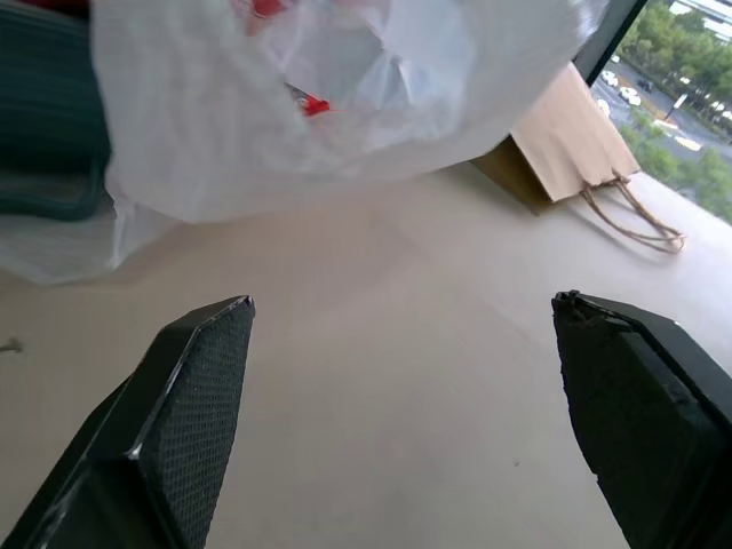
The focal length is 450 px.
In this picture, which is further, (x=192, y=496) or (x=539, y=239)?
(x=539, y=239)

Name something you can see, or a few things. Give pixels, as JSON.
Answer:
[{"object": "bag", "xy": [331, 103]}]

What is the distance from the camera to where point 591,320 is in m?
0.084

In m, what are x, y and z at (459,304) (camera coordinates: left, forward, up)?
(-0.059, 0.266, -0.018)

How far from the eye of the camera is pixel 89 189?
202 millimetres

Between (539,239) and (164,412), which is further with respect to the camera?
(539,239)

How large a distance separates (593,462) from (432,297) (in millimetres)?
184

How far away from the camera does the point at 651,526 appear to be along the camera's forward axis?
6.5 cm

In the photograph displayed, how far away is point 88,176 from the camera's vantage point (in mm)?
204

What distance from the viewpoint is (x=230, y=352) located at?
0.088m

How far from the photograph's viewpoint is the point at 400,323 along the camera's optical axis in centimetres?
24.1

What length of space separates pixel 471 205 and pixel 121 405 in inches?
12.97

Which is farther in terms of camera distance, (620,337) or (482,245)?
(482,245)

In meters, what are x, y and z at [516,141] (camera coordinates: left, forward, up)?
(-0.132, 0.377, 0.112)

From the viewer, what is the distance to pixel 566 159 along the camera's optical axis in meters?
0.402

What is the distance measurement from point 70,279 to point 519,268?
0.266 m

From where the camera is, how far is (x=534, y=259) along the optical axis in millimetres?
328

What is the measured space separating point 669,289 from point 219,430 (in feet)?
1.241
